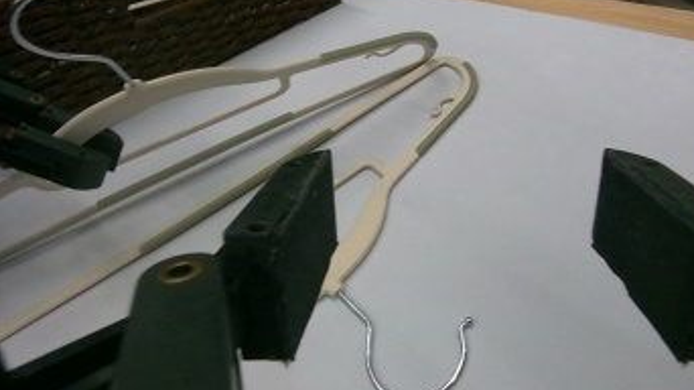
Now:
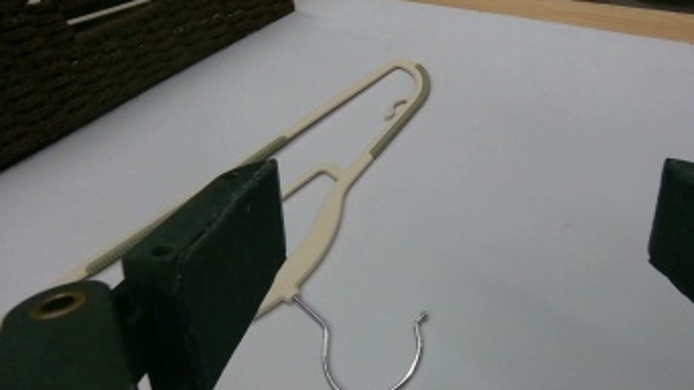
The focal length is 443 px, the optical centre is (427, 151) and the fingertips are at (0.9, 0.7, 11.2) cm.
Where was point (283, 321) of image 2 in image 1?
[327, 316]
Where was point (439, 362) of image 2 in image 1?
[481, 368]
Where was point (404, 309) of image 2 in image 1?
[446, 310]
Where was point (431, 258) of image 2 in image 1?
[475, 261]
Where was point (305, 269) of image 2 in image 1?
[349, 264]
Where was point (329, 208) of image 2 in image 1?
[374, 204]
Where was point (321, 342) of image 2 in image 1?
[364, 339]
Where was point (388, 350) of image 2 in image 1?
[431, 352]
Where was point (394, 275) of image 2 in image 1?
[438, 276]
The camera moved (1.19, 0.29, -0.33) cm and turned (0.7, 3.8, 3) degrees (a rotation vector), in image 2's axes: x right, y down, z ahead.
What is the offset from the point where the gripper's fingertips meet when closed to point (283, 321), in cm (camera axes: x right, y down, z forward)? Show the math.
Match in image 1: (327, 316)
Lens distortion: small, but the shift is too small to rely on once the turn is undone
Estimated depth ≈ 22.2 cm
Right of the camera = (x - centre x) * depth / focal length = (283 - 427) * 22.2 / 443 = -7.2 cm
Down from the camera = (y - centre y) * depth / focal length = (321 - 151) * 22.2 / 443 = 8.5 cm
Offset = (right, down, depth) - fingertips = (-7.2, 8.5, 22.2) - (0.9, 0.7, 11.2) = (-8.1, 7.8, 11.0) cm
Would closing now pinch that exact spot? no
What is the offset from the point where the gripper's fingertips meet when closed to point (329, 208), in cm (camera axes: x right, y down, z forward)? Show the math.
Match in image 1: (374, 204)
Lens distortion: small
Corrected for the turn = (374, 204) rotated by (-0.7, -3.8, -3) degrees = (347, 214)
Shift in x = 347 - 329 = 18 px
Pixels from centre = 347 - 427 = -80 px
Depth = (focal length * move right - pixels from centre * move ahead) / shift = (443 * 1.19 - (-80) * (-0.33)) / 18 = (527.17 - 26.4) / 18 = 500.77 / 18 = 27.8 cm
Right of the camera = (x - centre x) * depth / focal length = (329 - 427) * 27.8 / 443 = -6.1 cm
Down from the camera = (y - centre y) * depth / focal length = (208 - 151) * 27.8 / 443 = 3.6 cm
Offset = (right, down, depth) - fingertips = (-6.1, 3.6, 27.8) - (0.9, 0.7, 11.2) = (-7.0, 2.9, 16.6) cm
Would closing now pinch that exact spot? no
